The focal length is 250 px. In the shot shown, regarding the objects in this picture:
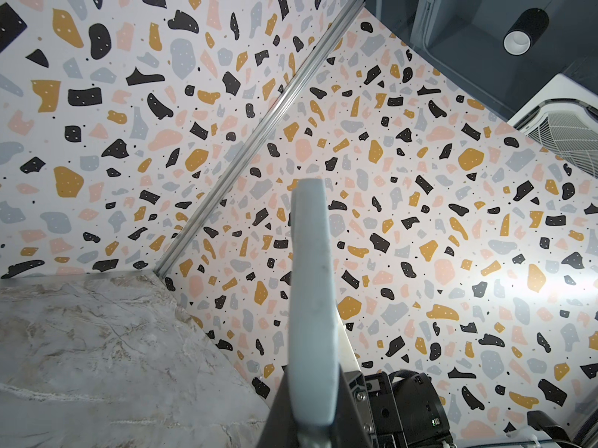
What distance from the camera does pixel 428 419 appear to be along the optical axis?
24.5 cm

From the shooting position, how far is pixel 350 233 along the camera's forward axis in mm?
703

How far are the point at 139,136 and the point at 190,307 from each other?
18.75 inches

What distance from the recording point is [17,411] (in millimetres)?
318

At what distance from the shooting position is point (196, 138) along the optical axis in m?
0.605

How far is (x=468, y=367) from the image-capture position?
590mm

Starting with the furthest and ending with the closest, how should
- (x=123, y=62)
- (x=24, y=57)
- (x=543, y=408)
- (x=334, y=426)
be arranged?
(x=543, y=408)
(x=123, y=62)
(x=24, y=57)
(x=334, y=426)

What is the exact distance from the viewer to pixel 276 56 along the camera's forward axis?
0.645 metres

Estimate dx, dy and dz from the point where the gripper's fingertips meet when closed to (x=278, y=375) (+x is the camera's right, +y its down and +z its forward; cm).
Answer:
(-5.9, 34.1, 59.3)

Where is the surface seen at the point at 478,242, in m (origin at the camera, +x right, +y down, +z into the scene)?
(0.470, 0.046, 0.633)

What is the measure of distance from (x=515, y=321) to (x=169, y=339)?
32.60 inches

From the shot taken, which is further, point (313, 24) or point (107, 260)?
point (313, 24)

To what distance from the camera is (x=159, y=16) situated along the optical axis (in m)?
0.414

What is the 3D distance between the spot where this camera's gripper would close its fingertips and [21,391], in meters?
0.470

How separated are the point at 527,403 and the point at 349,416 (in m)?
0.792

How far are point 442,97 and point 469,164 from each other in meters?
0.192

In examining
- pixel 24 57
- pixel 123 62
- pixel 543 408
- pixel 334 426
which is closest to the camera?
pixel 334 426

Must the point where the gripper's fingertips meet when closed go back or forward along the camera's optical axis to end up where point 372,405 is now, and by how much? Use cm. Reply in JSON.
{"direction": "forward", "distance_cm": 12.7}

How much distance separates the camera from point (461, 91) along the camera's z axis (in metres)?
0.692

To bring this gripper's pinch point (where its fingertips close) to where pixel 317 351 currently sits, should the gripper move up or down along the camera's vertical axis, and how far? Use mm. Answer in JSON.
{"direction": "up", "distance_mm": 26}

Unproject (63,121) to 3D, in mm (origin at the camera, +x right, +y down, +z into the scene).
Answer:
(-351, -143, 399)

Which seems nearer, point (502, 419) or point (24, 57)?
point (24, 57)

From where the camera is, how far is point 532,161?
0.636 metres

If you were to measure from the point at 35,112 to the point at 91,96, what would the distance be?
7.1cm

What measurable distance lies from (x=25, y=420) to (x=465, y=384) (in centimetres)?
81.3

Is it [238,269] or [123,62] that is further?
[238,269]

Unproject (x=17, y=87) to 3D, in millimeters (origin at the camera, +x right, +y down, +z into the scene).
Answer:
(-356, -162, 343)
